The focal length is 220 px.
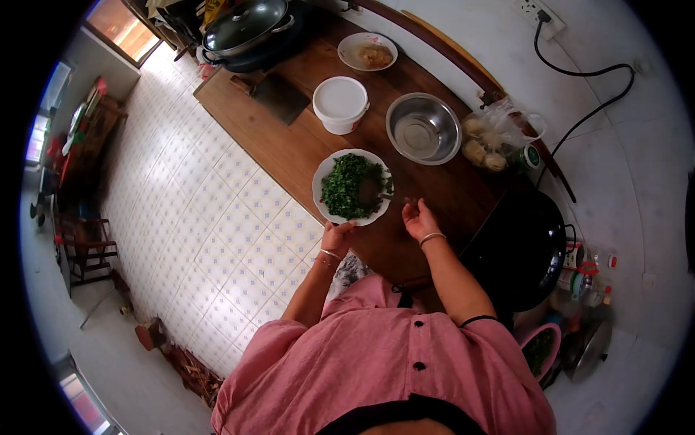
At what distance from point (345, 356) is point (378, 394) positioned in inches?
2.74

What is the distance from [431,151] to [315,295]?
18.93 inches

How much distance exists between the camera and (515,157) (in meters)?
0.52

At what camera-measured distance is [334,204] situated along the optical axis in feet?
1.77

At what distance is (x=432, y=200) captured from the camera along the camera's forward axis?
60.5cm

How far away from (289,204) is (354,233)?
90.1 centimetres

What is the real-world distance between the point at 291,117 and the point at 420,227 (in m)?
0.47

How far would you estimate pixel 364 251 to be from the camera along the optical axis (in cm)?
59.8

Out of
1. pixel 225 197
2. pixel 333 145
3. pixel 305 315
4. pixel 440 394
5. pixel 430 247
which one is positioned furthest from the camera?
pixel 225 197

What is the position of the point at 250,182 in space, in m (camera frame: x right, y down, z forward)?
(-0.735, -0.263, 1.318)

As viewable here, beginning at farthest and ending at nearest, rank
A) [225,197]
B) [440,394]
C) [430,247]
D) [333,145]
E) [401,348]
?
[225,197] > [333,145] > [430,247] > [401,348] > [440,394]

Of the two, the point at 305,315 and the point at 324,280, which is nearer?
the point at 305,315

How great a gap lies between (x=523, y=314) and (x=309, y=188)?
900mm

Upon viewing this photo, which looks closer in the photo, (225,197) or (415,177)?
(415,177)

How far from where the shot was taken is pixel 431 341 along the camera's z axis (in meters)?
0.25

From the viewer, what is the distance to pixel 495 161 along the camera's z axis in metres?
0.56

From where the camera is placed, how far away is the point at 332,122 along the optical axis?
478 millimetres

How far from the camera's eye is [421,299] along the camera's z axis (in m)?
0.58

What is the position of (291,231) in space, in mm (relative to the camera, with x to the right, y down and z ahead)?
(-451, 54, 1347)

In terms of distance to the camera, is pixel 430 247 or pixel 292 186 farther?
pixel 292 186

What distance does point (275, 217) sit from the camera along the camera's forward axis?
1337mm

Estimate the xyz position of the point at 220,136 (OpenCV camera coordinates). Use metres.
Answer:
(-1.048, -0.633, 1.302)

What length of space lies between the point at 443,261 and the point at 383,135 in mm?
386
